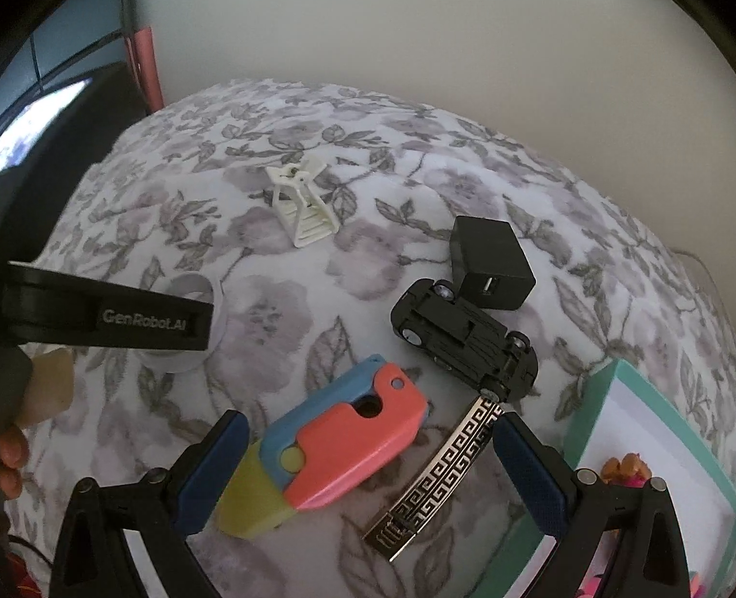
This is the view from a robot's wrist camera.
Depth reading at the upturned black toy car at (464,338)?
5.1 inches
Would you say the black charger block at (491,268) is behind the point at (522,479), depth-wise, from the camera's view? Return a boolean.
true
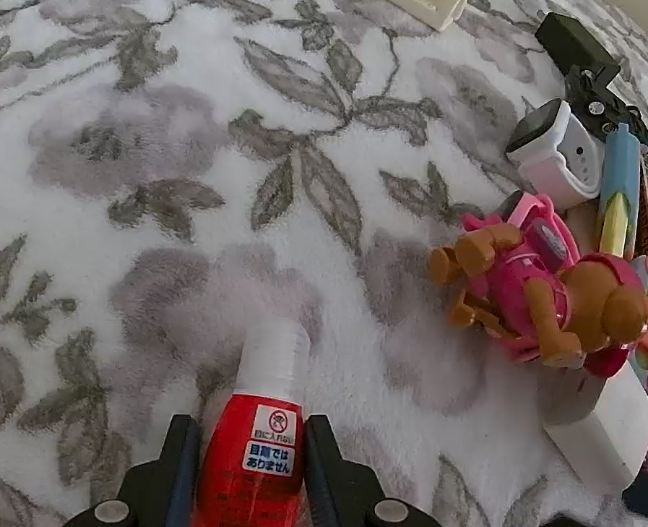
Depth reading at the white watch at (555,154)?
6.7 inches
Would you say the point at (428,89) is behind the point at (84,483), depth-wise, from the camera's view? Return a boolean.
true
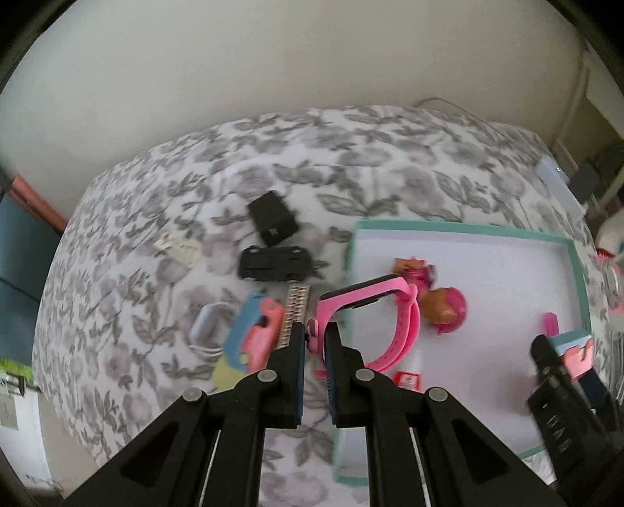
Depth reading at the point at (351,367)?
3.3 inches
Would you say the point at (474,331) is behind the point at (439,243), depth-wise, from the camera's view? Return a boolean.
false
